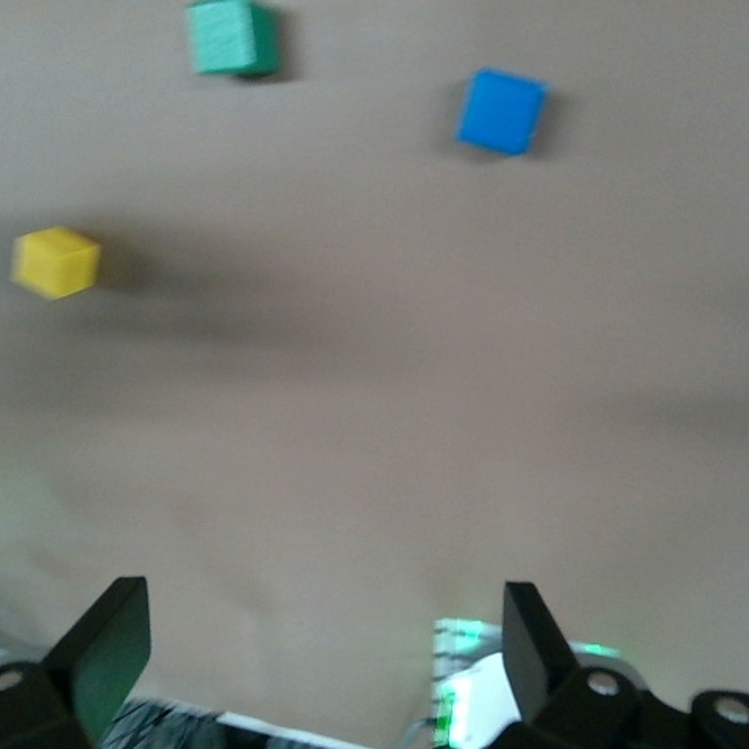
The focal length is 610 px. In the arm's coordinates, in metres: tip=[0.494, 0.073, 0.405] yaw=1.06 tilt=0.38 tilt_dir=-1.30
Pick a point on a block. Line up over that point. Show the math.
Block: at (504, 102)
Where the gripper would land: (481, 277)
Error right in the image ≈ 0.015 m
Error up in the image ≈ 0.139 m
Image right, in the arm's axes = (cos(yaw), sin(yaw)) = (cos(1.06), sin(1.06)) = (0.489, 0.872)
Image up, in the arm's axes = (-sin(yaw), cos(yaw)) = (-0.872, 0.489)
Move = error right * image right + error up * image up = 0.015 * (0.489, 0.872) + 0.139 * (-0.872, 0.489) = (-0.114, 0.081) m
New position = tip + move = (0.494, 0.073) + (-0.114, 0.081) = (0.380, 0.154) m
Length of the move = sqrt((-0.114)^2 + 0.081^2) = 0.140 m
Lined up already (within 0.02 m)? 0.140 >= 0.02, so no
